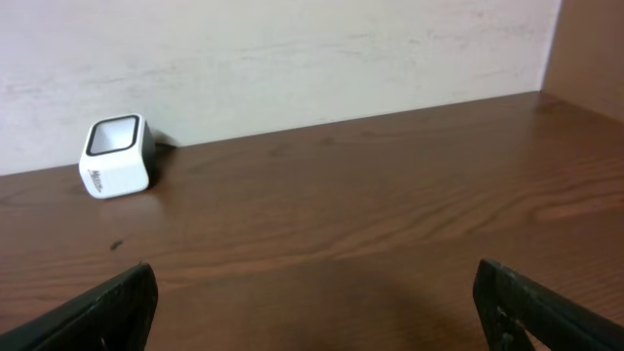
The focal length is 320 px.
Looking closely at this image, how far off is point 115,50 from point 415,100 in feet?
1.74

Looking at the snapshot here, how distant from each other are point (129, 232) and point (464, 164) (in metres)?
0.45

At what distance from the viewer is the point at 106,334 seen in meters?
0.08

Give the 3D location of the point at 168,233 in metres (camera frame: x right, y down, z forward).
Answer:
(-0.172, 0.073, 0.385)

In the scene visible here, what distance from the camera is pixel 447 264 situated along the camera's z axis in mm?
296

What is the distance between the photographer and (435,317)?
0.830 ft

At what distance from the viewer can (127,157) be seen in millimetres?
450

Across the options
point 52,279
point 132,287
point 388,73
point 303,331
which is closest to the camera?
point 132,287

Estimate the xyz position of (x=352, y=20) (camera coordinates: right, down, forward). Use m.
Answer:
(0.072, -0.255, 0.524)

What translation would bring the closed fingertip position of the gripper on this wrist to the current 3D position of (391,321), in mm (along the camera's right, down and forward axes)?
(67, 84, 160)

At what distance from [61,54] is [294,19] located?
1.233ft

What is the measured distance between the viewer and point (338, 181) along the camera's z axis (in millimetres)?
438

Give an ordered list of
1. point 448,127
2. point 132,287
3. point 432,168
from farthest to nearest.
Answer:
point 448,127 → point 432,168 → point 132,287

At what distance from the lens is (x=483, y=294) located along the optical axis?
90mm

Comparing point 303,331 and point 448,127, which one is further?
point 448,127

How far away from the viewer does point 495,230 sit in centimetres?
32.5

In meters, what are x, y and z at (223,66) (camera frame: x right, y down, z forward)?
(-0.145, -0.182, 0.536)

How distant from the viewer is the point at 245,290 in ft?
0.98

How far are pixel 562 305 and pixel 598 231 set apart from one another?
338mm

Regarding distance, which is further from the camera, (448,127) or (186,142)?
(186,142)

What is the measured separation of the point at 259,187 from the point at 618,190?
16.99 inches

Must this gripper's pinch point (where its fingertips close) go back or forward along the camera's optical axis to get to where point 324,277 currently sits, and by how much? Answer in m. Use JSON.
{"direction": "forward", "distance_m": 0.206}

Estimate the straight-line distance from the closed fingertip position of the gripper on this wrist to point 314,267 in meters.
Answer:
0.23

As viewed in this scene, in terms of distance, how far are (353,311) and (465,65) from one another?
51.6 centimetres

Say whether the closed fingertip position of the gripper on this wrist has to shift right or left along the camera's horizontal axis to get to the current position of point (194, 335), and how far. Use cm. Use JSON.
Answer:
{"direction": "left", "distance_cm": 9.6}

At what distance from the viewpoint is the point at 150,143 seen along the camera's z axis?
0.53 metres

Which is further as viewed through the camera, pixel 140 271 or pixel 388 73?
pixel 388 73
